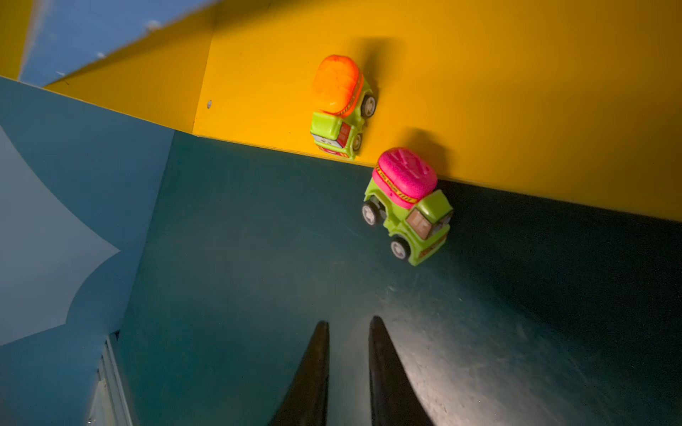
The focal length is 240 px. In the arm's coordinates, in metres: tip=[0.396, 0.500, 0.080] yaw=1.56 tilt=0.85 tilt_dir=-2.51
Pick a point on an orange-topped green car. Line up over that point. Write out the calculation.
Orange-topped green car: at (344, 101)
Where the gripper would land: (398, 307)
Error right in the image ≈ -0.011 m
Error up in the image ≈ 0.108 m
Image right, in the arm's axes = (cos(yaw), sin(yaw)) = (cos(1.56), sin(1.56)) = (0.011, 1.000)
Image up, in the arm's axes = (-sin(yaw), cos(yaw)) = (-1.000, 0.011)
Move = error right · image right + error up · image up = -0.011 · (0.011, 1.000) + 0.108 · (-1.000, 0.011) = (-0.108, -0.010) m
New position = tip + move = (0.396, 0.500) + (-0.108, -0.010) = (0.288, 0.490) m
Length of the move = √((-0.108)² + (-0.010)²) = 0.108 m
Already lined up (within 0.02 m)? 0.108 ≥ 0.02, so no
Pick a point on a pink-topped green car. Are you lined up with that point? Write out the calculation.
Pink-topped green car: at (403, 200)
Where the gripper would land: (398, 307)
Error right in the image ≈ 0.018 m
Error up in the image ≈ 0.053 m
Image right, in the arm's axes = (cos(yaw), sin(yaw)) = (cos(1.56), sin(1.56)) = (0.011, 1.000)
Image up, in the arm's axes = (-sin(yaw), cos(yaw)) = (-1.000, 0.011)
Move = error right · image right + error up · image up = 0.018 · (0.011, 1.000) + 0.053 · (-1.000, 0.011) = (-0.053, 0.019) m
New position = tip + move = (0.396, 0.500) + (-0.053, 0.019) = (0.343, 0.519) m
Length of the move = √((-0.053)² + 0.019²) = 0.056 m
Lined up (within 0.02 m)? 0.056 ≥ 0.02, so no
